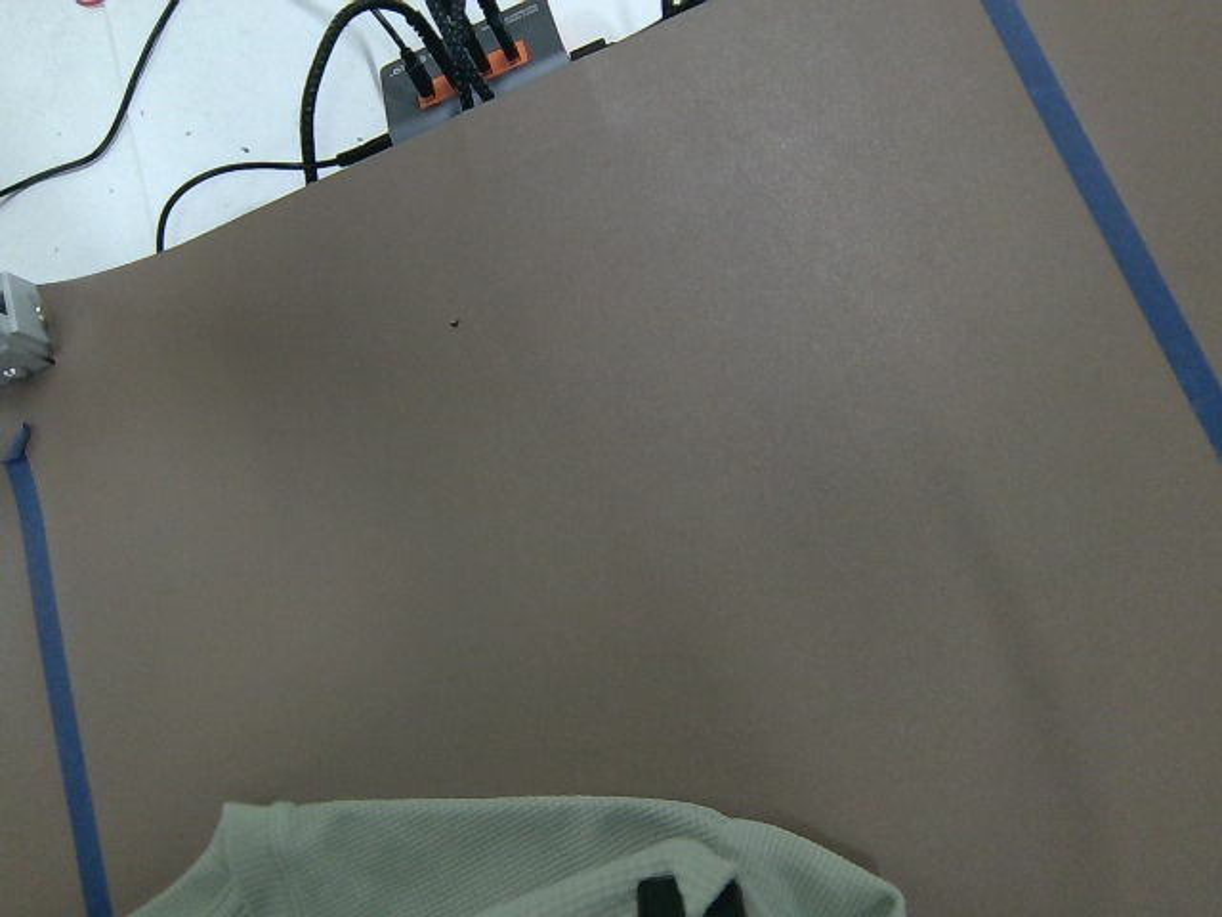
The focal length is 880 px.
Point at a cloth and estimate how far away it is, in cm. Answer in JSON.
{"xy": [430, 858], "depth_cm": 28.5}
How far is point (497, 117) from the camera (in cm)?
33.8
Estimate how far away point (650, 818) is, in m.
0.272
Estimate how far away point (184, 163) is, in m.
0.488
